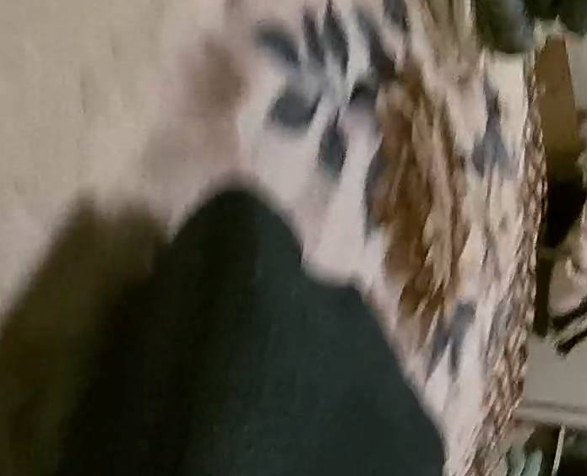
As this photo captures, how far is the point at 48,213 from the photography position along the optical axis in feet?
0.353

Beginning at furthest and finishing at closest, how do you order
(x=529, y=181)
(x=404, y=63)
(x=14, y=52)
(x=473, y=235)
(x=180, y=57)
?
(x=529, y=181)
(x=473, y=235)
(x=404, y=63)
(x=180, y=57)
(x=14, y=52)

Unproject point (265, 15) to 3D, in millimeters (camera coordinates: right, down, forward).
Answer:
(-6, -71, 152)

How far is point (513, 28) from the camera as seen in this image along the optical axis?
1.022 ft

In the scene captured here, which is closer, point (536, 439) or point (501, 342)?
point (501, 342)

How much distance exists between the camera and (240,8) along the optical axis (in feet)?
0.470

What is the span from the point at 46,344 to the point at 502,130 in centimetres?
41.7

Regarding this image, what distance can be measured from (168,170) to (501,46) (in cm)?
29.8

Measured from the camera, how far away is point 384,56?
0.712ft

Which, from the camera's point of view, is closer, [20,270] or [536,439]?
[20,270]

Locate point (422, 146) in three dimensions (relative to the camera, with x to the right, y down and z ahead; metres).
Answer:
(0.065, -0.047, 0.252)

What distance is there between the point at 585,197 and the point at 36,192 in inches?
76.09

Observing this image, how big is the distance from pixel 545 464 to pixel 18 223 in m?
2.641

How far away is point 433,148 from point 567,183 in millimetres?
1901

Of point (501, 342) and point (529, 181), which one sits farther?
point (529, 181)

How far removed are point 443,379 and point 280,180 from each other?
0.620ft

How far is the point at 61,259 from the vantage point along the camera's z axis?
0.110m

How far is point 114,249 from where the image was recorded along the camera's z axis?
0.122 meters

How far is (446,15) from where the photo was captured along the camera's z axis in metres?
0.291

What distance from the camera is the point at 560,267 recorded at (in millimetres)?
1618

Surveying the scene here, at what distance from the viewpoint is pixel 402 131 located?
0.231 m

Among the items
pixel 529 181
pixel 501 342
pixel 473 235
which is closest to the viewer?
pixel 473 235

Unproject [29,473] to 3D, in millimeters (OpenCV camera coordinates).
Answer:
(-62, 54, 100)
